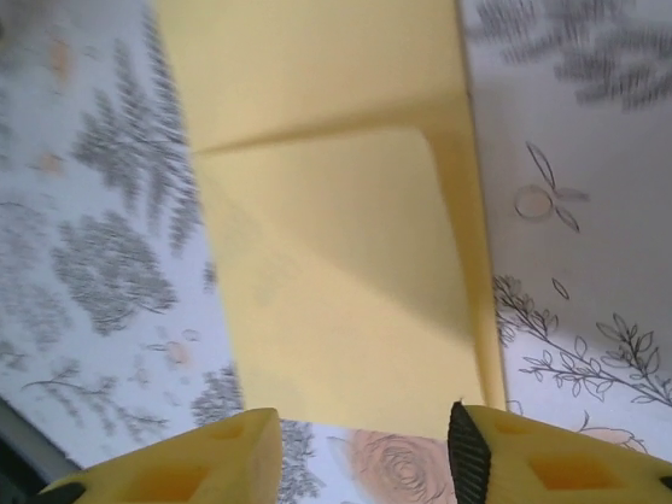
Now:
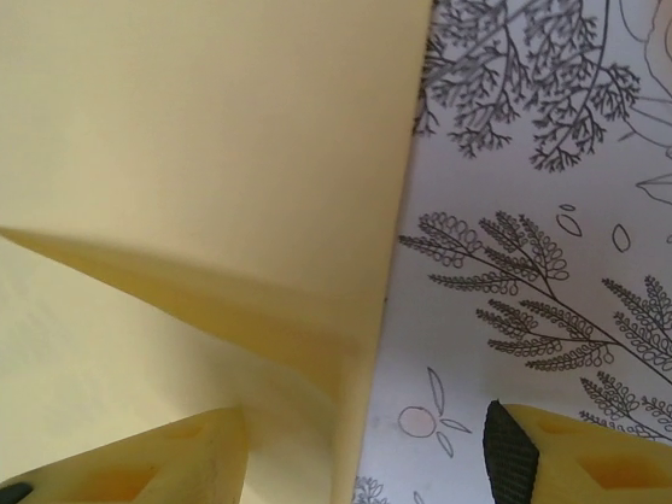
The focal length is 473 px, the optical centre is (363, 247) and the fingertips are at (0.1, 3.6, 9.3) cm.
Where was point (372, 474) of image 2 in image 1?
[506, 271]
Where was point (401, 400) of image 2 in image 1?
[511, 183]
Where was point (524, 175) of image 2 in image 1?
out of view
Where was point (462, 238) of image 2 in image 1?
[518, 3]
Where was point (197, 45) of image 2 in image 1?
out of view
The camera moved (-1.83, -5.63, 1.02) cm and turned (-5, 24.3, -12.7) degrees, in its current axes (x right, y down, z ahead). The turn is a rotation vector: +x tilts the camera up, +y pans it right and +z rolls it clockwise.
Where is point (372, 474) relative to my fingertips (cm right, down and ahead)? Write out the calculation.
In image 1: (506, 271)
Lens distortion: small
Without the rotation = (506, 271) rotated by (5, -24.3, 12.7) degrees = (298, 237)
Shift in y = 237 − 474 = -237 px
Pixels from centre = 237 − 247 = -10 px
Depth = (focal length × move down − pixels from centre × move ahead) ÷ shift = (473 × (-5.63) − (-10) × 1.02) ÷ (-237) = (-2662.99 − (-10.2)) ÷ (-237) = -2652.79 ÷ (-237) = 11.2 cm
Right of the camera = (x − centre x) × depth ÷ focal length = (372 − 363) × 11.2 ÷ 473 = 0.2 cm
Down from the camera = (y − centre y) × depth ÷ focal length = (474 − 247) × 11.2 ÷ 473 = 5.4 cm
From the fingertips = (right, down, depth) − fingertips = (0.2, 5.4, 11.2) − (0.1, 3.6, 9.3) = (0.1, 1.8, 1.9) cm
Between the fingers? no
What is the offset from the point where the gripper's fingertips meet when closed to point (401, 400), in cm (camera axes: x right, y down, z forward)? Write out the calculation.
In image 1: (511, 183)
Lens distortion: small
Without the rotation = (511, 183) rotated by (5, -24.3, 12.7) degrees = (322, 155)
Shift in y = 155 − 400 = -245 px
Pixels from centre = 155 − 247 = -92 px
Depth = (focal length × move down − pixels from centre × move ahead) ÷ shift = (473 × (-5.63) − (-92) × 1.02) ÷ (-245) = (-2662.99 − (-93.84)) ÷ (-245) = -2569.15 ÷ (-245) = 10.5 cm
Right of the camera = (x − centre x) × depth ÷ focal length = (401 − 363) × 10.5 ÷ 473 = 0.8 cm
Down from the camera = (y − centre y) × depth ÷ focal length = (400 − 247) × 10.5 ÷ 473 = 3.4 cm
From the fingertips = (right, down, depth) − fingertips = (0.8, 3.4, 10.5) − (0.1, 3.6, 9.3) = (0.7, -0.2, 1.2) cm
Between the fingers? maybe
